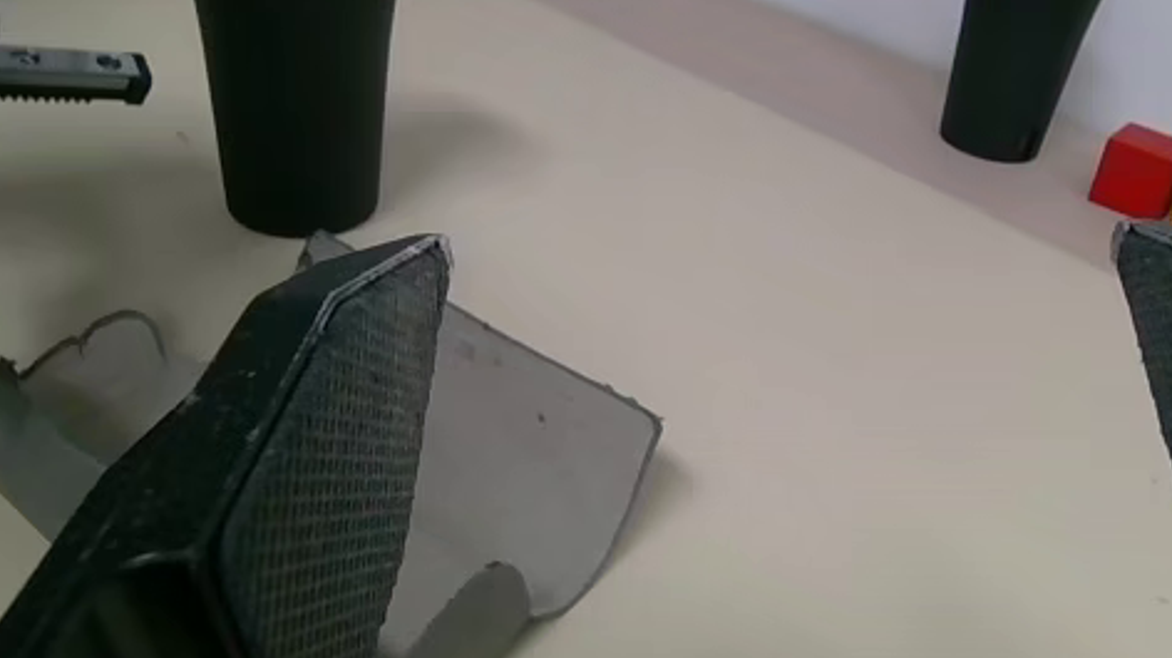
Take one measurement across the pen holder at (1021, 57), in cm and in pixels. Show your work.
Real size ~ 6.4 cm
Edge pixels: (957, 45), (1071, 68)
Size in pixels = sqrt((1071 - 957)**2 + (68 - 45)**2) = 116 px
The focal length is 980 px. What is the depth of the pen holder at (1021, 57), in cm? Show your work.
Distance = focal length * real size / size in pixels = 980 * 6.4 / 116 = 54.1 cm
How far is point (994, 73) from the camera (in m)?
0.55
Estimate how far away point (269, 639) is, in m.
0.06
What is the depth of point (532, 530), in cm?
25.6
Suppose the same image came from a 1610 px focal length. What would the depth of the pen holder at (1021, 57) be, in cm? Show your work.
Distance = focal length * real size / size in pixels = 1610 * 6.4 / 116 = 88.8 cm
